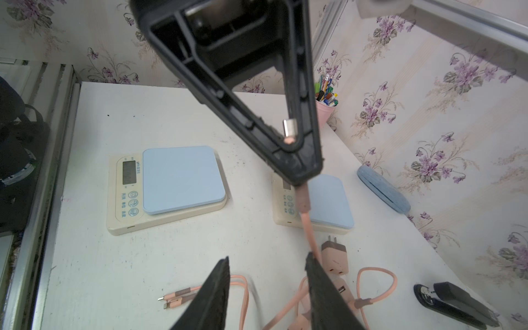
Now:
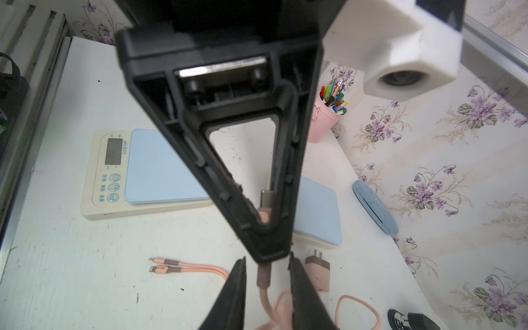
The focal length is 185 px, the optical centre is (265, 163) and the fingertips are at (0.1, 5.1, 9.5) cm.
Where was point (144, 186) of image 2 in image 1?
[159, 197]
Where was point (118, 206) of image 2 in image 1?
[139, 219]
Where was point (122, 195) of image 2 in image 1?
[141, 208]
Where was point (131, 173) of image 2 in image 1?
[147, 188]
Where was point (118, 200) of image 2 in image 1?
[138, 214]
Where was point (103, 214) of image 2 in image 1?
[126, 227]
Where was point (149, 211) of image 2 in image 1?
[167, 220]
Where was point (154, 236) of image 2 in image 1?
[174, 242]
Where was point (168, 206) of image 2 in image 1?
[184, 213]
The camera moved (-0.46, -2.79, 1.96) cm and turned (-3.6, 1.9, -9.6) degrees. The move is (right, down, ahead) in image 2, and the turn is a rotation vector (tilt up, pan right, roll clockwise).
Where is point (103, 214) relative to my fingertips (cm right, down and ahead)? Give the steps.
Match in image 1: (126, 227)
Lens distortion: small
Without the rotation = (126, 227) rotated by (3.6, -1.9, 9.6) degrees = (111, 191)
Disparity in y = 191 - 214 = -23 px
Pixels from centre = 191 - 163 = 28 px
Depth = (focal length * move down - pixels from centre * move ahead) / disparity = (185 * (-2.79) - 28 * 1.96) / (-23) = (-516.15 - 54.88) / (-23) = -571.03 / (-23) = 24.8 cm
Right of the camera ~ -21.9 cm
Down from the camera ~ 6.3 cm
From the fingertips = (right, down, depth) - fingertips = (-21.9, 6.3, 24.8) - (0.1, 5.1, 9.5) = (-22.0, 1.2, 15.3) cm
If I closed now, would that point be between the fingertips? no
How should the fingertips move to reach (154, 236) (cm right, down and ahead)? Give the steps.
Match in image 1: (174, 242)
Lens distortion: small
Without the rotation = (174, 242) rotated by (3.6, -1.9, 9.6) degrees = (157, 213)
Disparity in y = 213 - 236 = -23 px
Pixels from centre = 213 - 163 = 50 px
Depth = (focal length * move down - pixels from centre * move ahead) / disparity = (185 * (-2.79) - 50 * 1.96) / (-23) = (-516.15 - 98) / (-23) = -614.15 / (-23) = 26.7 cm
Right of the camera ~ -16.1 cm
Down from the camera ~ 9.7 cm
From the fingertips = (right, down, depth) - fingertips = (-16.1, 9.7, 26.7) - (0.1, 5.1, 9.5) = (-16.2, 4.6, 17.2) cm
If I closed now, would that point be between the fingertips? no
